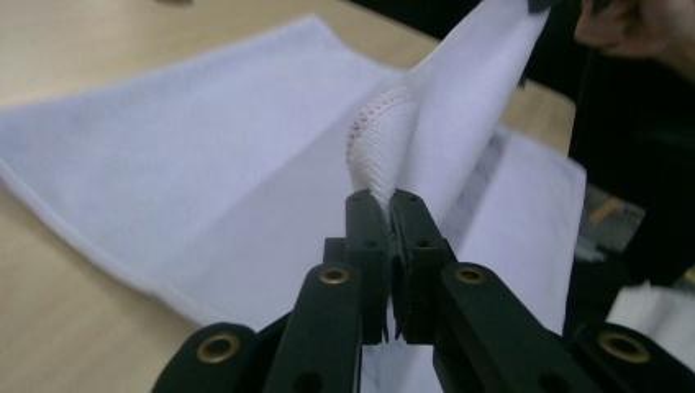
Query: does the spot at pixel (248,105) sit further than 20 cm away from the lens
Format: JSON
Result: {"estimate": true}
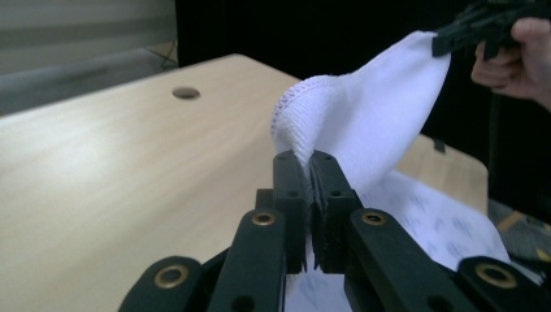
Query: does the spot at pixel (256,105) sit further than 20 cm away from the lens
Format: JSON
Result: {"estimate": true}
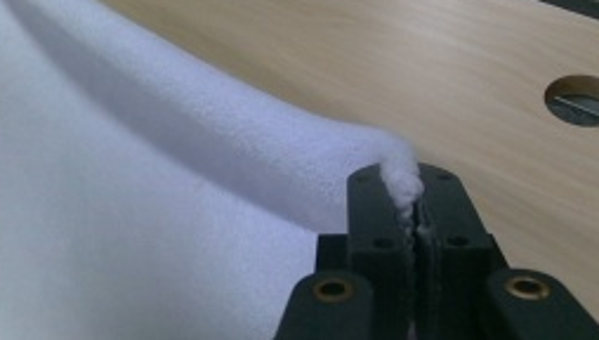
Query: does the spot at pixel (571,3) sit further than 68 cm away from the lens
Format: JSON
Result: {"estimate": true}
